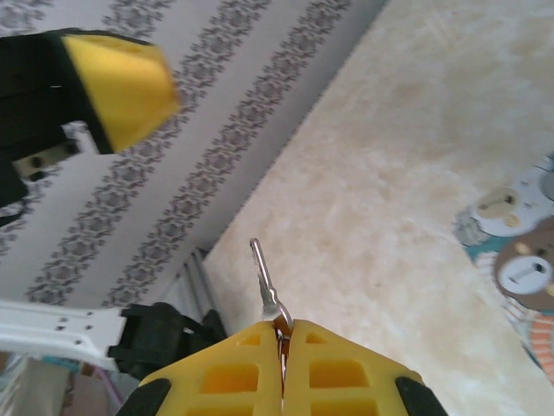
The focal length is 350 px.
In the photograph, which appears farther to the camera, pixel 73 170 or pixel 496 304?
pixel 73 170

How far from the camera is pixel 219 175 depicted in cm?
73.2

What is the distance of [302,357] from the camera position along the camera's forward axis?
7.1 centimetres

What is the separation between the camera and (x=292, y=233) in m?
0.524

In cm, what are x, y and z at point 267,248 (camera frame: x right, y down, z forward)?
(-1.5, 6.5, 55.4)

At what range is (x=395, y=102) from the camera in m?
0.495

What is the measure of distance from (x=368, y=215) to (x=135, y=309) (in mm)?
309

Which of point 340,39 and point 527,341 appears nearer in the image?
point 527,341

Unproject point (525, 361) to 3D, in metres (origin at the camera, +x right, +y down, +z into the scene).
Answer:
(0.174, 0.107, 0.238)

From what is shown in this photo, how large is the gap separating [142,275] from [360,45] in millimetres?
647

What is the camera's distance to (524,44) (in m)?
0.374

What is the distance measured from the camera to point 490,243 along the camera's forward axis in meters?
0.223

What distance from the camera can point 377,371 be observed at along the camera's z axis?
2.58 inches

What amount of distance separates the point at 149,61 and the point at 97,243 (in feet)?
2.061

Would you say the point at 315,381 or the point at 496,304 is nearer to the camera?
the point at 315,381

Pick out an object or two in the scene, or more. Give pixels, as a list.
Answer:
- key [263, 279]

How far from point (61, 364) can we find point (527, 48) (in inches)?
36.45

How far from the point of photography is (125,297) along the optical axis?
74.2cm
